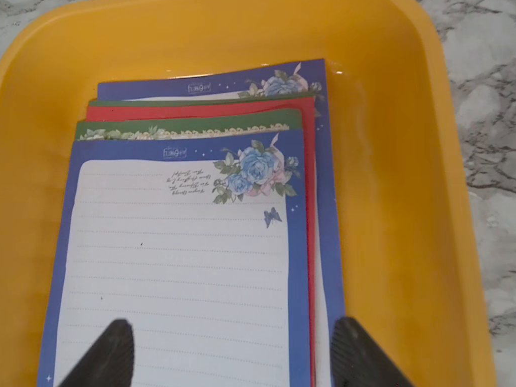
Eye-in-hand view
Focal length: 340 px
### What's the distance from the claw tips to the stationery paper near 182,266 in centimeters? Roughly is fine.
12 cm

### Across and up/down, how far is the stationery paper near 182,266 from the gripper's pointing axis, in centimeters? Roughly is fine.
left by 3 cm; down by 7 cm

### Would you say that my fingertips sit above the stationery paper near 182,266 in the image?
no

